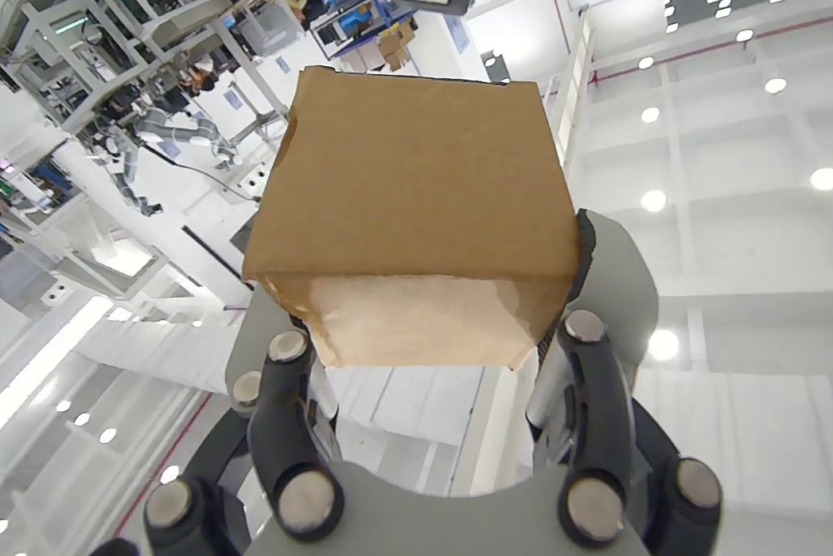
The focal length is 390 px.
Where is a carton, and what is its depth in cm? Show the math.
Location: (410, 197)
Endpoints: (257, 212), (579, 235)
Apparent size = sqrt((579 - 257)^2 + (235 - 212)^2) = 323 px
Actual size: about 8.0 cm
Depth = focal length * actual size / apparent size = 390 * 8.0 / 323 = 9.7 cm
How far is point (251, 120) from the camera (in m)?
4.590
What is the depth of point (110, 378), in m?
5.001
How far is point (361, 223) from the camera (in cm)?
9.3
